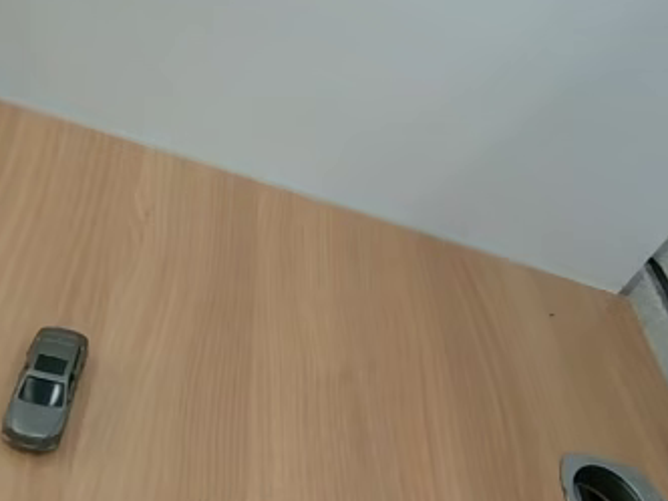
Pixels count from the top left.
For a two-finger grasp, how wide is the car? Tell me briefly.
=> About 2.7 cm across.
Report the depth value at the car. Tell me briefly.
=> About 34.7 cm from the camera.
